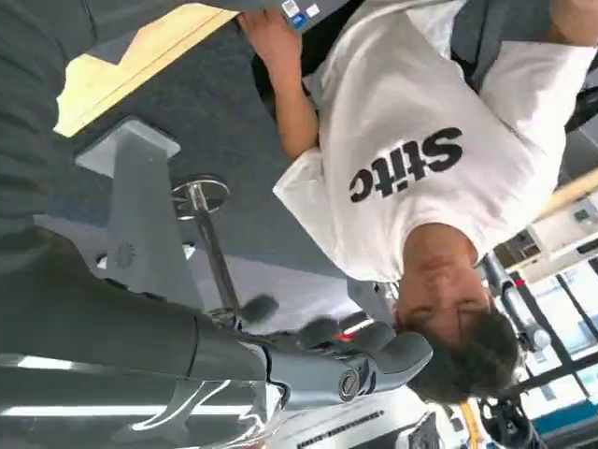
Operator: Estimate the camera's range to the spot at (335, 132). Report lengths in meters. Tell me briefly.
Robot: Close to 0.836 m.
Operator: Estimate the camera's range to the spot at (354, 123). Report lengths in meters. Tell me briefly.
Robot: Close to 0.809 m.
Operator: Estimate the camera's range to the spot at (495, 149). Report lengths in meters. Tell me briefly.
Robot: Close to 0.659 m.
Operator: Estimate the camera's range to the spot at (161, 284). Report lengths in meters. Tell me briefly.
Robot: Close to 1.376 m.
